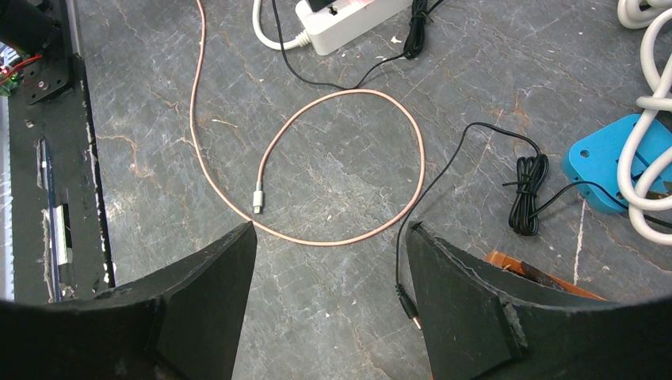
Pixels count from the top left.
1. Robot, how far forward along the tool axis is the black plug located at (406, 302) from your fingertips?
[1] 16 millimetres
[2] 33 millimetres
1
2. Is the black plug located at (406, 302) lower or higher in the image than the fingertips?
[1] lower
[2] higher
1
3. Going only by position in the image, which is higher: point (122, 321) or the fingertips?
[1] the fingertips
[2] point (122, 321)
1
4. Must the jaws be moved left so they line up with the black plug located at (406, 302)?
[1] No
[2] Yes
1
